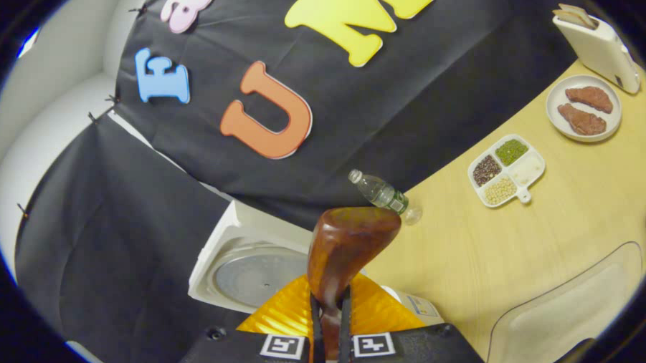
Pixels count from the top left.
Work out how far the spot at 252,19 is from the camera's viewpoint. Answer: The camera is 0.495 m from the spot at 252,19.
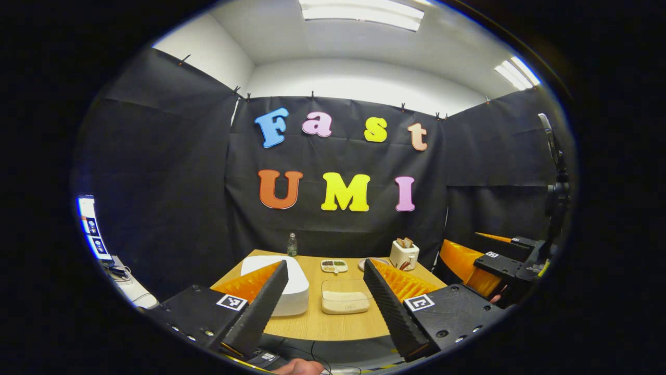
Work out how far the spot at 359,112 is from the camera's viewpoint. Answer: The camera is 1.138 m from the spot at 359,112.
